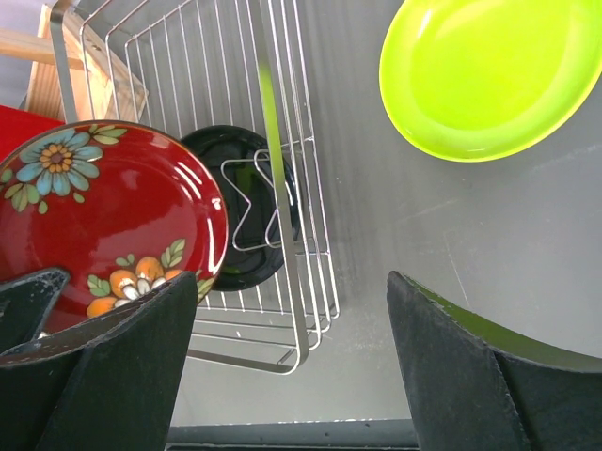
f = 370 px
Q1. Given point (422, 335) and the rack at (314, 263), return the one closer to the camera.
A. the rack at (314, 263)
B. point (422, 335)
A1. B.

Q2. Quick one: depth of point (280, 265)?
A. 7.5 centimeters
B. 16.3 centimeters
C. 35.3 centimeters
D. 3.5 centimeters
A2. C.

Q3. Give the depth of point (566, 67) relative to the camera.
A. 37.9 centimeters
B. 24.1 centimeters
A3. B.

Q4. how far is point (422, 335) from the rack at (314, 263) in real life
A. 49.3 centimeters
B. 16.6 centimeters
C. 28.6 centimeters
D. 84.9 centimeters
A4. C.

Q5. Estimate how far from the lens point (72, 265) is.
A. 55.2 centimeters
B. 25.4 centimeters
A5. B.

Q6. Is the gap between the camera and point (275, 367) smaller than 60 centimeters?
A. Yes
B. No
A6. A.

